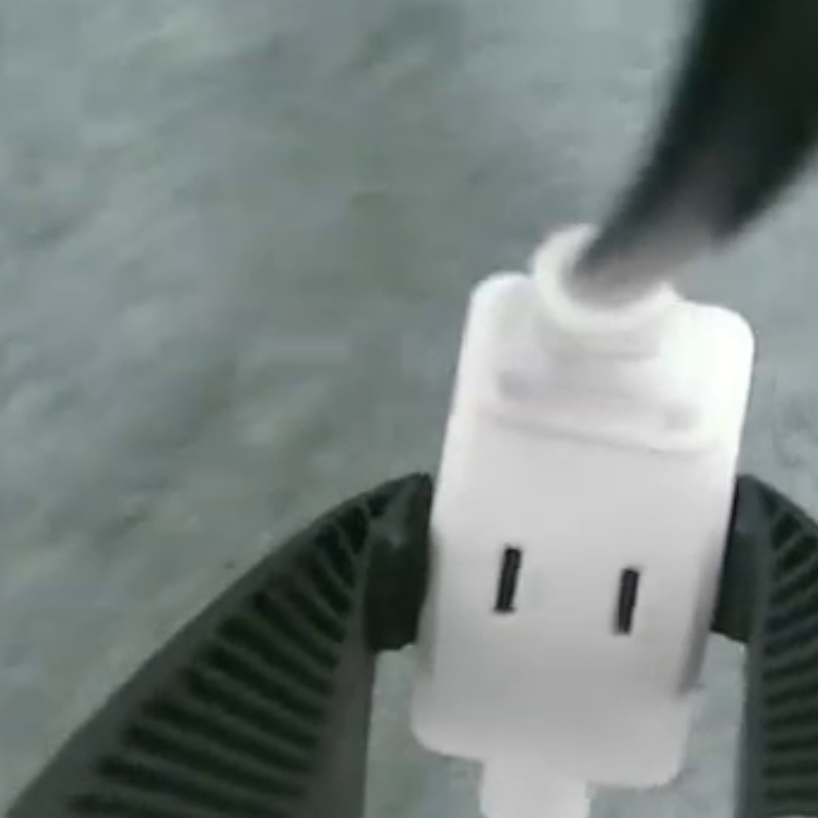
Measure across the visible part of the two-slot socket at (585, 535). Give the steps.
True size ≈ 3.3 cm
Endpoints: (433, 507), (721, 560)
Apparent size = √((721 - 433)² + (560 - 507)²) = 293 px
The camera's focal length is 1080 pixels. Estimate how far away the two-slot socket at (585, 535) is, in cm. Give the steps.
Depth = focal length × true size / apparent size = 1080 × 3.3 / 293 = 12.2 cm
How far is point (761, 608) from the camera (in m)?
0.11
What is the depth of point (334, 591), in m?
0.11
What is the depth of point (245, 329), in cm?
17.0
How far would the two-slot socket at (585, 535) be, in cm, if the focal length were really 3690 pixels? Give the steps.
Depth = focal length × true size / apparent size = 3690 × 3.3 / 293 = 41.6 cm
